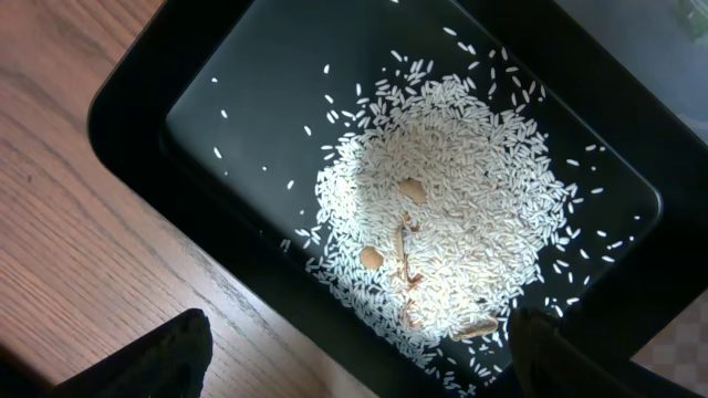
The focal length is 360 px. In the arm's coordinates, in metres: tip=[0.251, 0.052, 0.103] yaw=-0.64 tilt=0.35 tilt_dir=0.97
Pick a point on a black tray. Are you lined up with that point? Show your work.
Black tray: at (613, 324)
Going straight down, the gripper lands at: (358, 237)
Error right in the picture: about 0.132 m
Error up in the picture: about -0.040 m
Picture right, in the arm's axes = (cos(yaw), sin(yaw)) = (cos(-0.64), sin(-0.64)) = (0.802, -0.597)
Picture up, in the arm's axes = (-sin(yaw), cos(yaw)) = (0.597, 0.802)
Move = error right * picture right + error up * picture up = 0.132 * (0.802, -0.597) + (-0.040) * (0.597, 0.802) = (0.082, -0.111) m
Goal = tip + move = (0.251, 0.052) + (0.082, -0.111) = (0.333, -0.059) m
Length of the move = sqrt(0.082^2 + (-0.111)^2) = 0.138 m
Lined up (within 0.02 m)? 0.138 >= 0.02, so no
